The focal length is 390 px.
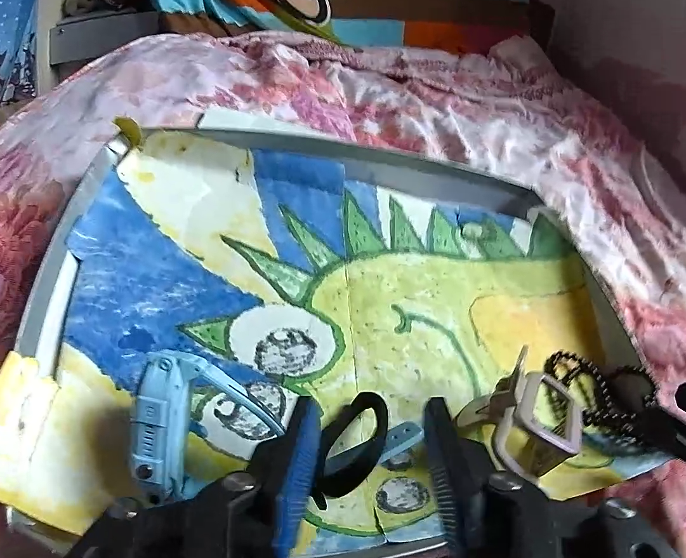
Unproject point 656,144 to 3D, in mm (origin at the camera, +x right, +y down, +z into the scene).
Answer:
(1006, -471, 915)

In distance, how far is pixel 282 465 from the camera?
0.082m

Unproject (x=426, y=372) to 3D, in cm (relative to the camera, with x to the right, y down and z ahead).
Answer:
(4.4, 4.9, 19.8)

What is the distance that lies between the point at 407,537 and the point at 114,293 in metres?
0.172

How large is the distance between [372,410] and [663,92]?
1436 mm

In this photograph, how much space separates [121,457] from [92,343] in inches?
2.10

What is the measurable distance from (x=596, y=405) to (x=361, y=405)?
0.159m

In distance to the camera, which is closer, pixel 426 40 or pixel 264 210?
pixel 264 210

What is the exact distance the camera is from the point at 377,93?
71.4 cm

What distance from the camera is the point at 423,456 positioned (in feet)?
0.542

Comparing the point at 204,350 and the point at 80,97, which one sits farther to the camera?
the point at 80,97

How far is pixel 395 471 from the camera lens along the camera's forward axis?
0.517 ft

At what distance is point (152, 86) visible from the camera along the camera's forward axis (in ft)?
1.076

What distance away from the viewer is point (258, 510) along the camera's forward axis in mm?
72

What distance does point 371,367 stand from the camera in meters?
0.192

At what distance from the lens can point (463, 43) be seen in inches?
50.12

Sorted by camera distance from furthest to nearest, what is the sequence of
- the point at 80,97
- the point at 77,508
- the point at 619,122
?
1. the point at 619,122
2. the point at 80,97
3. the point at 77,508

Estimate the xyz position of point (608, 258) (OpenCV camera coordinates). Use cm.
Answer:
(29.7, -2.9, 36.5)

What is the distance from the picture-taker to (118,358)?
154mm

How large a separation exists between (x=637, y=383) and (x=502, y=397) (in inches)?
5.33

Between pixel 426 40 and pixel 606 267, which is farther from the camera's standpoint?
pixel 426 40

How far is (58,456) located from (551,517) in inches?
6.28

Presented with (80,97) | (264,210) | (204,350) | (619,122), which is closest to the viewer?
(204,350)
